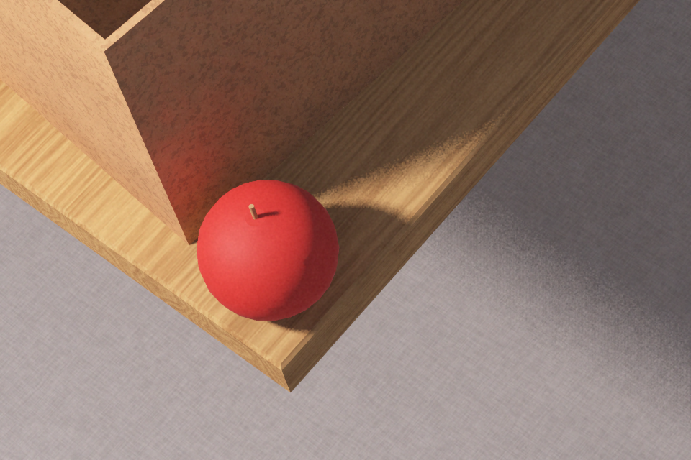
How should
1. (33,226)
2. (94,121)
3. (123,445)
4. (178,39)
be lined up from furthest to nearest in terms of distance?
(33,226), (123,445), (94,121), (178,39)

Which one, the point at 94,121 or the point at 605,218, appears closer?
the point at 94,121

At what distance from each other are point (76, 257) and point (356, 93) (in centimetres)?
80.4

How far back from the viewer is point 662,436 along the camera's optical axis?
1655 millimetres

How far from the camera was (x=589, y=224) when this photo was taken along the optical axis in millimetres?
1763

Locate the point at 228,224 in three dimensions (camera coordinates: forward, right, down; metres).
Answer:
(0.968, -0.055, -0.003)

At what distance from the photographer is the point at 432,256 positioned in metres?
1.77

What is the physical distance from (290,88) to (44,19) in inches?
5.50

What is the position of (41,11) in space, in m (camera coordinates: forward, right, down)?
(0.929, -0.137, -0.098)

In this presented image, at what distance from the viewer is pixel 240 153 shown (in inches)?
40.18

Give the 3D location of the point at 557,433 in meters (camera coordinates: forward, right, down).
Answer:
(1.671, 0.172, 0.165)

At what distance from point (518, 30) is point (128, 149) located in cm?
22.1

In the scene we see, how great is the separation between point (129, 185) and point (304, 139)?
93 millimetres

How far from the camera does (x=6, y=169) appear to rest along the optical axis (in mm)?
1079

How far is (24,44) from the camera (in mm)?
1003

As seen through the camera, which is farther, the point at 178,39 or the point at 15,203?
the point at 15,203

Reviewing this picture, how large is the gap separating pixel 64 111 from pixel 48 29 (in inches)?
4.08

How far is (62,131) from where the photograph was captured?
107.9cm

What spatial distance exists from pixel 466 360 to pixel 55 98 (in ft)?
2.45

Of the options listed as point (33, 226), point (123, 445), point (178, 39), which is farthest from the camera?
point (33, 226)

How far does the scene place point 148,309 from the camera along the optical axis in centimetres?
178.8

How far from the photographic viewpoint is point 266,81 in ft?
3.28

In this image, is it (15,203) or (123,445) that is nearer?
(123,445)
